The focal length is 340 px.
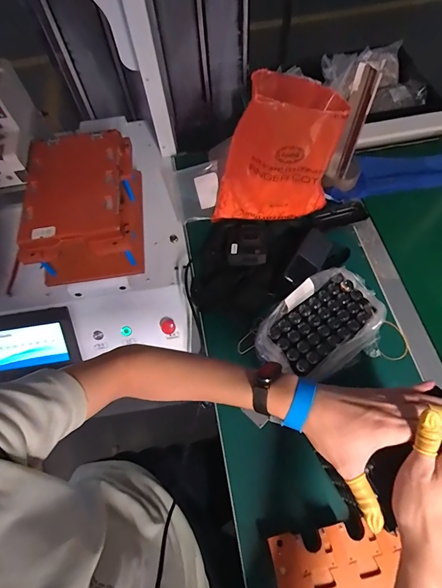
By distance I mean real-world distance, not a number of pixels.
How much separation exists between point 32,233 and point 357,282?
1.830 feet

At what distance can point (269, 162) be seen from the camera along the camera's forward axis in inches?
23.62

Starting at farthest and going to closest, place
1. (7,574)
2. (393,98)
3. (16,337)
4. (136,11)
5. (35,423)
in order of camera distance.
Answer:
(393,98)
(16,337)
(136,11)
(35,423)
(7,574)

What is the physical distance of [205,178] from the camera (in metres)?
0.735

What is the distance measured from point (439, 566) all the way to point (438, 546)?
0.015m

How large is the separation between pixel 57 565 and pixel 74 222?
1.490ft

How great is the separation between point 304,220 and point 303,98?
0.725ft

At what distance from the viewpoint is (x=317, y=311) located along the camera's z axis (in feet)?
1.973

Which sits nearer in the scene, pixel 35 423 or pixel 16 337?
pixel 35 423

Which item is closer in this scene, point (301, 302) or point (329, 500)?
point (329, 500)

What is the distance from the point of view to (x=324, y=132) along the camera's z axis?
540mm

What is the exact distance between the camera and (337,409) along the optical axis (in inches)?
13.85

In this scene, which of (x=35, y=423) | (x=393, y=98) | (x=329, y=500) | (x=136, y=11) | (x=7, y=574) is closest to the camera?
(x=7, y=574)

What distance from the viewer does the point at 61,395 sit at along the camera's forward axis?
34.8 cm

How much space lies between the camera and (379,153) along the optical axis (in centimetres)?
82.1

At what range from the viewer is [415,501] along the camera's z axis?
1.000 feet

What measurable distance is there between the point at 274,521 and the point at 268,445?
0.332ft

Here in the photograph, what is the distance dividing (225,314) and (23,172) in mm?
483

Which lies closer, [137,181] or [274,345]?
[274,345]

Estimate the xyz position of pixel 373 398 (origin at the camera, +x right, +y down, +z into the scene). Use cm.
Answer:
(16.0, 11.0, 36.0)

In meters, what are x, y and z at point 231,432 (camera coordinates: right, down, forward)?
(0.017, 0.220, 0.545)

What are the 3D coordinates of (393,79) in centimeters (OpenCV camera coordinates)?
(54.7, -68.0, 108.4)

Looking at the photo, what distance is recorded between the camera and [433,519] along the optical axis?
0.970 ft
